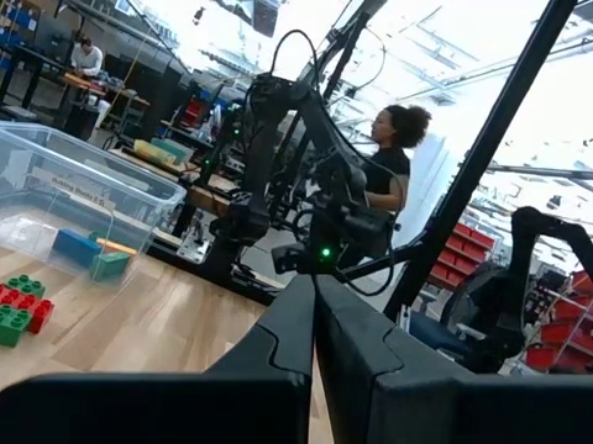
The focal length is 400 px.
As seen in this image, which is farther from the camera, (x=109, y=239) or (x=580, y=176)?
(x=580, y=176)

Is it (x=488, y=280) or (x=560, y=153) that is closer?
(x=488, y=280)

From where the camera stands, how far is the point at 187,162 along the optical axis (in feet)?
7.386

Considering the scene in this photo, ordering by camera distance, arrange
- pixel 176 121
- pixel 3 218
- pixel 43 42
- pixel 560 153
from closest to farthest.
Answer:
pixel 3 218 < pixel 176 121 < pixel 43 42 < pixel 560 153

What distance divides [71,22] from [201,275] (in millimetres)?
4639

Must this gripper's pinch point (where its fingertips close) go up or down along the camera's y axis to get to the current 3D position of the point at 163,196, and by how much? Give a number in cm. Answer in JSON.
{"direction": "up", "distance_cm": 6.2}

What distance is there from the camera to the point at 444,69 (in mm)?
4721

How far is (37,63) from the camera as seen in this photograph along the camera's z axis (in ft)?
13.518

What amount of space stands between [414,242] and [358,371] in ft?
2.543

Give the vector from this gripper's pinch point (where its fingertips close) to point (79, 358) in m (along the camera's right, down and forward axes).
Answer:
(-0.222, 0.117, 0.278)

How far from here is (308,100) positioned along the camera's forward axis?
0.716 m

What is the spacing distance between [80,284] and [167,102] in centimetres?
356.6

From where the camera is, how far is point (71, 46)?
164.31 inches

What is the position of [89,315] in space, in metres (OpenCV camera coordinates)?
(-0.248, 0.112, 0.466)

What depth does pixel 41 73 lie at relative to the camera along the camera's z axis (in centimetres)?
414.5

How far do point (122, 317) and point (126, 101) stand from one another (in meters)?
4.566

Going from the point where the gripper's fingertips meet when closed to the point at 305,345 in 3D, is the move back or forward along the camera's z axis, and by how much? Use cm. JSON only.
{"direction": "back", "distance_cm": 4.3}

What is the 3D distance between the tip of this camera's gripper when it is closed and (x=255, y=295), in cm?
69.1

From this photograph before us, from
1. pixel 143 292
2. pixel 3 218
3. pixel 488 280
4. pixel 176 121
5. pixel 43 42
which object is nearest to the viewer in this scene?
pixel 3 218

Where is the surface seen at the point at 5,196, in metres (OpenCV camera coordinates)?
(-0.376, -0.033, 0.497)

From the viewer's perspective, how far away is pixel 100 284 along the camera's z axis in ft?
1.789

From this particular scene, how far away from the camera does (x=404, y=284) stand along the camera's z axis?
2.655 feet

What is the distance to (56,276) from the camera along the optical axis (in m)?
0.510

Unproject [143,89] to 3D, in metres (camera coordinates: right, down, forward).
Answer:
(-1.742, -1.513, 4.489)

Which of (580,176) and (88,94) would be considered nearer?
(88,94)

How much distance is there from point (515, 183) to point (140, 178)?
5.138 metres

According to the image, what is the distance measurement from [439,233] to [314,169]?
29.1cm
